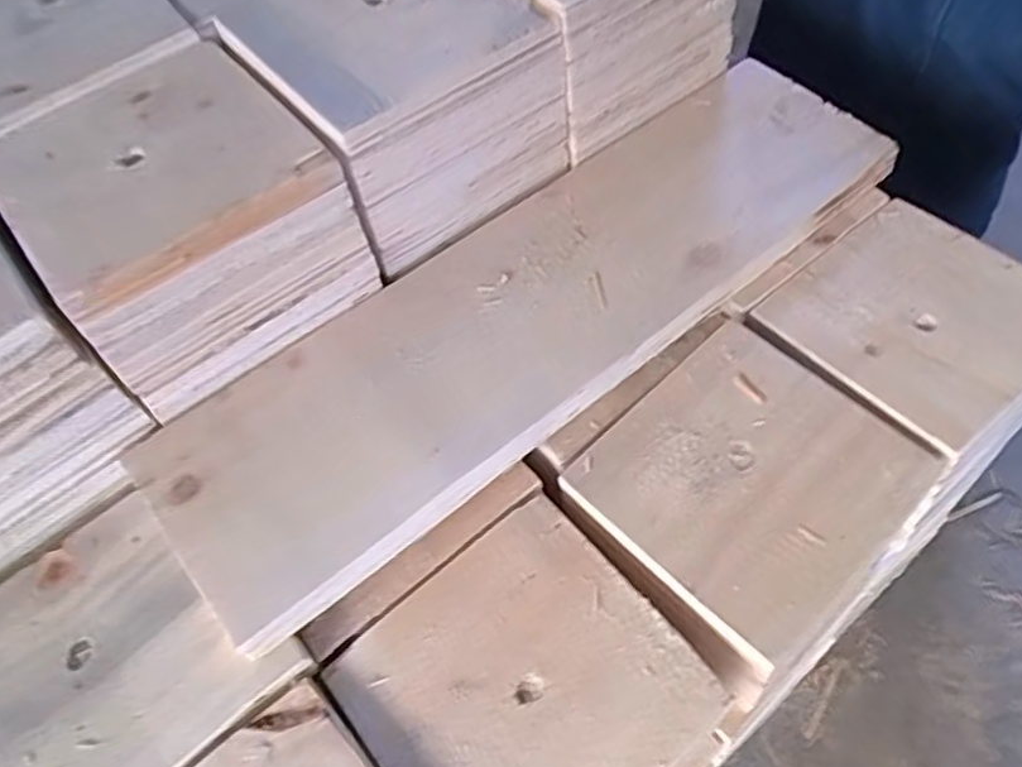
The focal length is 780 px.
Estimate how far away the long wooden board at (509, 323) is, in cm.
29.1
